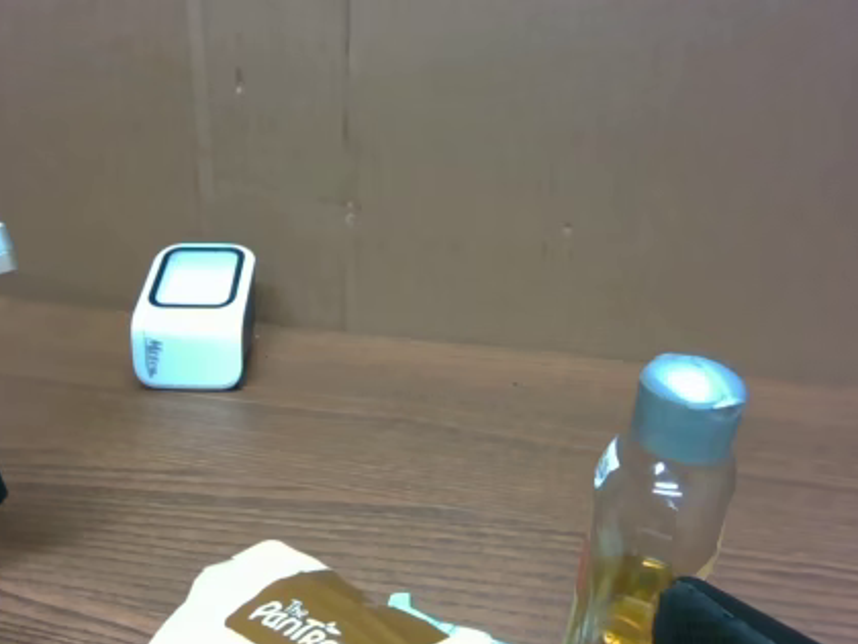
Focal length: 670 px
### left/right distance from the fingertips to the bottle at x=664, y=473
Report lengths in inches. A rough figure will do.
4in to the right

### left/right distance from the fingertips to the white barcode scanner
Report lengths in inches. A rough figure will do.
5in to the left

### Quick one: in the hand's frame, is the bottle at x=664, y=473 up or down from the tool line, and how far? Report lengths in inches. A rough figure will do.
2in down

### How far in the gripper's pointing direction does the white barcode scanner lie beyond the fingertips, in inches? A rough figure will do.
16in

